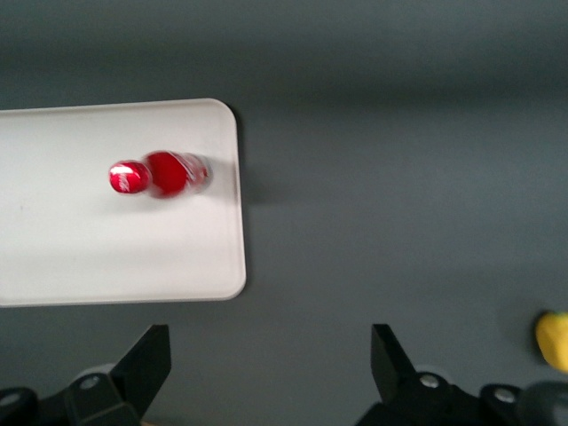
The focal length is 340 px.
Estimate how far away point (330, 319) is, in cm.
47.6
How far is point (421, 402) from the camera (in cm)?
8.5
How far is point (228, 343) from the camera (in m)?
0.483
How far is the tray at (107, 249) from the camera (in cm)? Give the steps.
True size ≈ 27.0 cm
Edges: (117, 104), (123, 302)
Apparent size = √((123 − 117)² + (302 − 104)²) = 198 px
Depth = focal length × true size ÷ apparent size = 340 × 27.0 ÷ 198 = 46.4 cm
